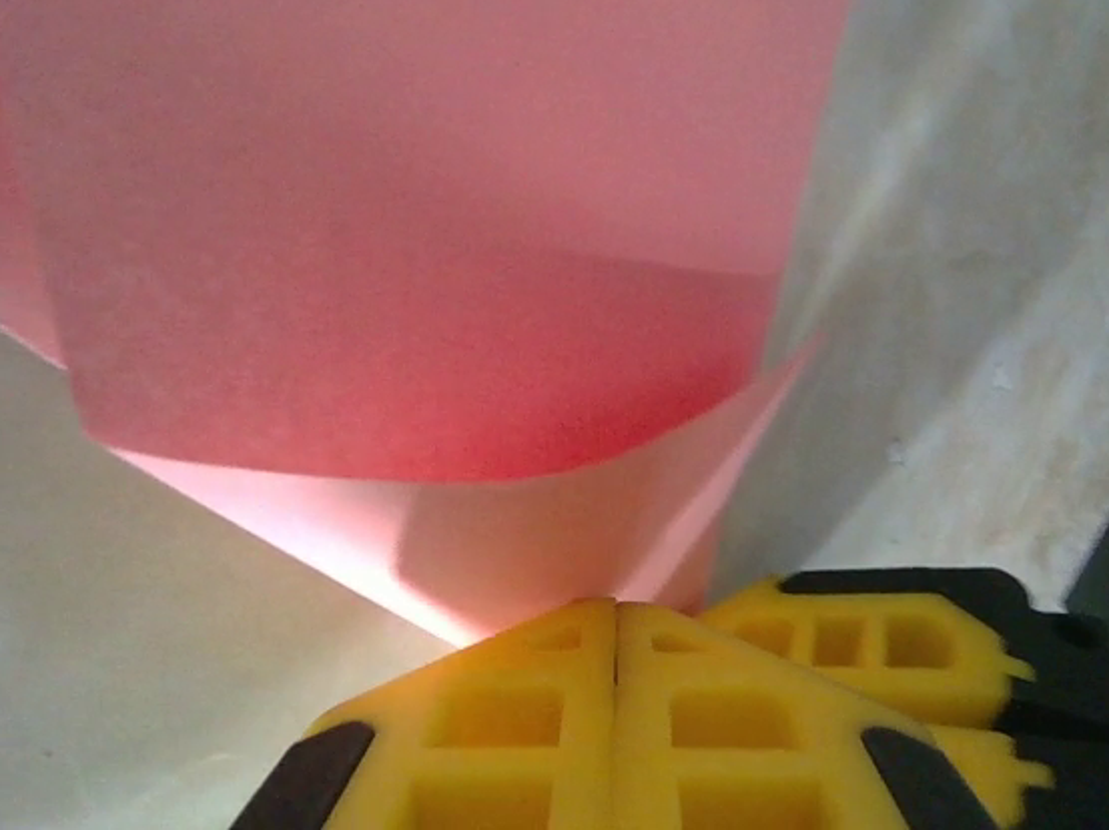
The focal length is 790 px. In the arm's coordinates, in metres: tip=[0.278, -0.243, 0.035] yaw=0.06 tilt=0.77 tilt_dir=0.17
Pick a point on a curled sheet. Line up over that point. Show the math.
Curled sheet: pixel (394, 177)
Going straight down, the gripper lands at: (525, 575)
Gap right in the image ≈ -0.012 m
Gap up in the image ≈ 0.054 m
Image right, in the arm's axes = (cos(yaw), sin(yaw)) = (cos(0.06), sin(0.06)) = (0.998, 0.060)
Image up, in the arm's axes = (-sin(yaw), cos(yaw)) = (-0.060, 0.998)
Move = gap right × image right + gap up × image up = -0.012 × (0.998, 0.060) + 0.054 × (-0.060, 0.998) = (-0.015, 0.053) m
Target = tip + move = (0.278, -0.243) + (-0.015, 0.053) = (0.263, -0.190) m
Distance to move = √((-0.015)² + 0.053²) = 0.055 m
Lined up before the move (within 0.02 m)? 0.055 ≥ 0.02, so no
